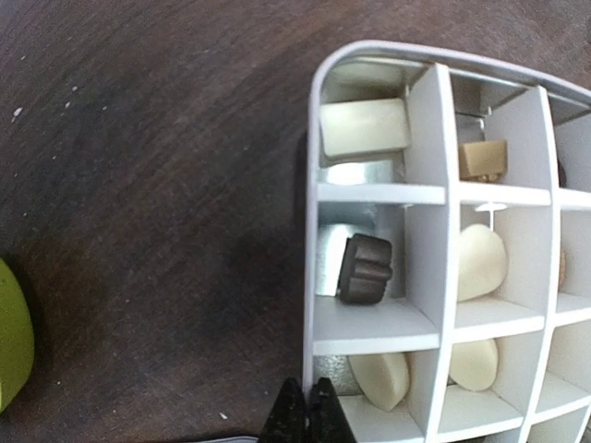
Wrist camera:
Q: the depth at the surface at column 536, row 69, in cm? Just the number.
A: 13.8
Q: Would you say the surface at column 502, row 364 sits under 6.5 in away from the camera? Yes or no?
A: Yes.
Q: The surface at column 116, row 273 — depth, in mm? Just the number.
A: 140
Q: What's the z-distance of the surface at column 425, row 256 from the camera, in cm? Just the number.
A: 10.7
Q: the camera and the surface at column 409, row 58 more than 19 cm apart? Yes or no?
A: No.
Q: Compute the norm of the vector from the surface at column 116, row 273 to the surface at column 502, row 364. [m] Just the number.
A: 0.190
